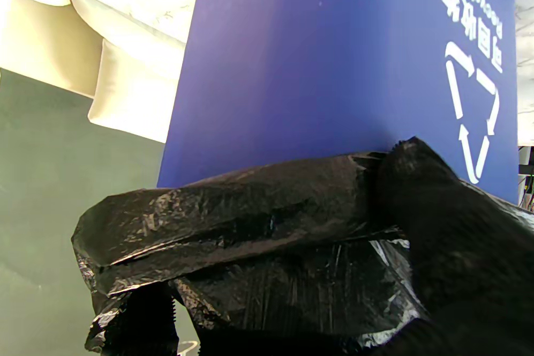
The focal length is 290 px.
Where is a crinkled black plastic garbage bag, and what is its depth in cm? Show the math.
Position in the image: (276, 257)
Edges: (234, 172), (255, 330)
Size in the image = sqrt((255 - 234)**2 + (330 - 172)**2) = 159 px
Physical size ~ 4.7 cm
Distance from the camera = focal length * physical size / size in the image = 290 * 4.7 / 159 = 8.6 cm
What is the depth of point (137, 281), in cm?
8.2
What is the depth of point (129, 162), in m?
0.58
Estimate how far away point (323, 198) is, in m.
0.09
